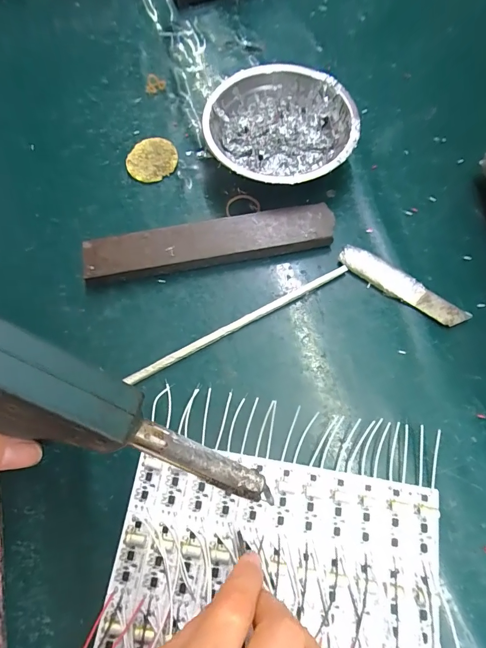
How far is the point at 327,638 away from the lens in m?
0.212

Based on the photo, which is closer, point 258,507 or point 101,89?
point 258,507

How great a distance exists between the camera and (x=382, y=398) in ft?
0.864

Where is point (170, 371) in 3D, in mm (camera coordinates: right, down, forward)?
(-53, 35, 272)

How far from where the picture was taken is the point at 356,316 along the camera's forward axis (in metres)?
0.281

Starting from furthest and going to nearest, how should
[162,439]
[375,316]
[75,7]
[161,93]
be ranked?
[75,7]
[161,93]
[375,316]
[162,439]

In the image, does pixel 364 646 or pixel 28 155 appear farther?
pixel 28 155

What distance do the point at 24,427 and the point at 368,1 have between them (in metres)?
0.494

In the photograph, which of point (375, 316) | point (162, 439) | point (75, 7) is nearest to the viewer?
point (162, 439)

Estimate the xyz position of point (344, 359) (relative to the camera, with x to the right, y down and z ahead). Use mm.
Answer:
(75, 26, 273)

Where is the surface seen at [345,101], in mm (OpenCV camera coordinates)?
(85, -185, 307)

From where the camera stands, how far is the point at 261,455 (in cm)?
24.7

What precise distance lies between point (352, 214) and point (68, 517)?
1.021 ft

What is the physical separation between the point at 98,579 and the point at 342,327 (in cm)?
23.2

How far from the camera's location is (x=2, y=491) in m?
0.248

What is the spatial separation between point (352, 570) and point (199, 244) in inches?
9.66

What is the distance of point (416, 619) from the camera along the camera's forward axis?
0.709 feet

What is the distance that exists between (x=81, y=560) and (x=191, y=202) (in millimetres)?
276

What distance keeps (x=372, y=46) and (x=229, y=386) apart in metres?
0.371

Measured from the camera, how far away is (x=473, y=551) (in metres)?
0.230

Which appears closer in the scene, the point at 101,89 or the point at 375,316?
the point at 375,316

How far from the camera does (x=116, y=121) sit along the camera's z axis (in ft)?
1.198

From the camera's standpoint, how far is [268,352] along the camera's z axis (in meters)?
0.276
